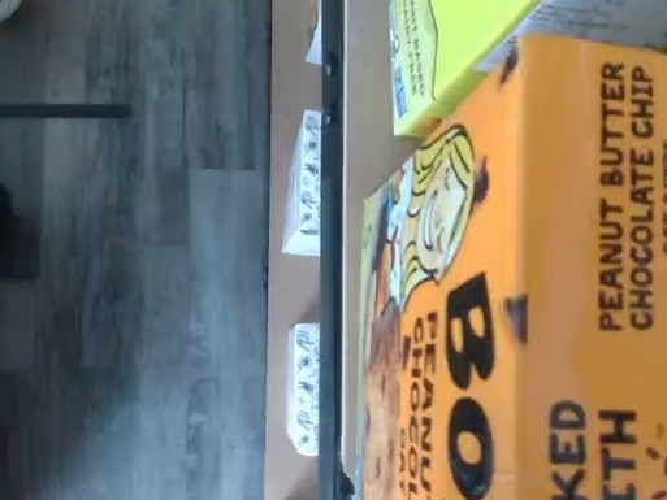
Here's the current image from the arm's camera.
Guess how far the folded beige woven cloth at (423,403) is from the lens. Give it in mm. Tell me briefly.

I don't see the folded beige woven cloth anywhere in the frame.

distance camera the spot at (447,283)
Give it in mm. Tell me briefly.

The z-distance from the camera to the spot at (447,283) is 164 millimetres.

